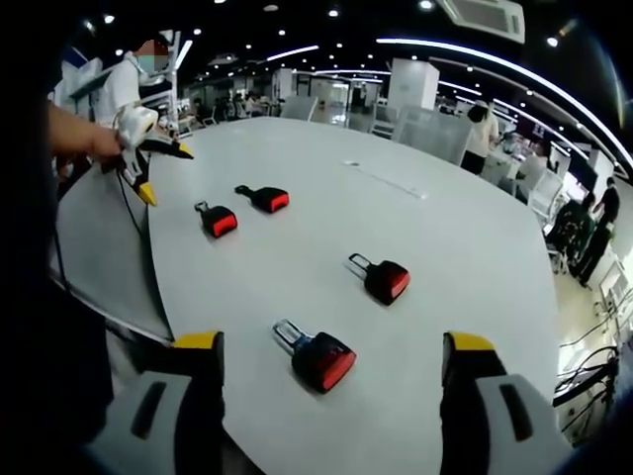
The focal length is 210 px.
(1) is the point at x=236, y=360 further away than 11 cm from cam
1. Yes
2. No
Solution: 1. Yes
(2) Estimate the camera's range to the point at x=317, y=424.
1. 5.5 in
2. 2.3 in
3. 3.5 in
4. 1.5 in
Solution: 1. 5.5 in
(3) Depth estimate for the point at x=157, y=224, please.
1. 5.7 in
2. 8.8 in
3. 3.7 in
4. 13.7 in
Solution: 4. 13.7 in
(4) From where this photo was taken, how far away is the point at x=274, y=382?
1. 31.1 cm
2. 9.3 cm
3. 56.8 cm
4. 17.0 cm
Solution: 4. 17.0 cm
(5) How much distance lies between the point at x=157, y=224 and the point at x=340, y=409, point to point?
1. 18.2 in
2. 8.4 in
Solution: 1. 18.2 in
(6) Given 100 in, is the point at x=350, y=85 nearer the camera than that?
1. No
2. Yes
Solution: 1. No
